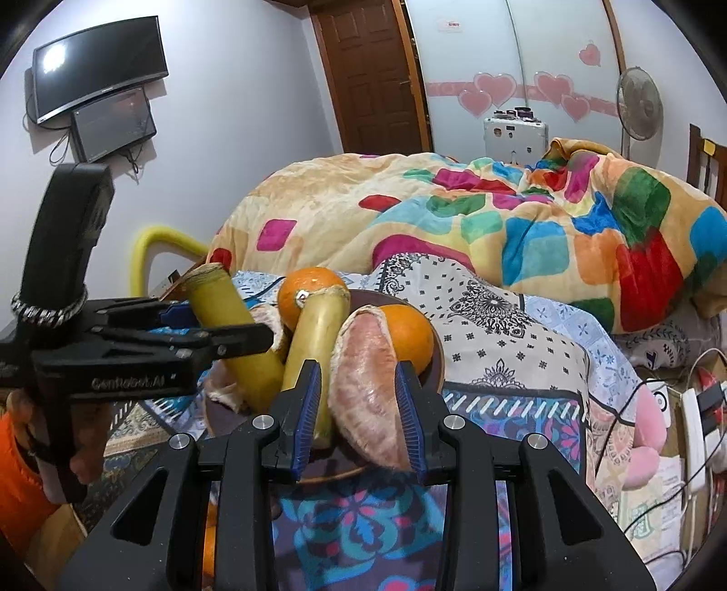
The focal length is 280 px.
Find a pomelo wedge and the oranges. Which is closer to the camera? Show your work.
Pomelo wedge: at (370, 391), depth ≈ 14.0 cm
Oranges: at (406, 338), depth ≈ 17.0 cm
Depths: 14.0 < 17.0
Closer to the camera: pomelo wedge
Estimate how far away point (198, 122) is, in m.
1.130
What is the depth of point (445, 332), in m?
0.224
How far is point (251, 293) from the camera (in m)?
0.443
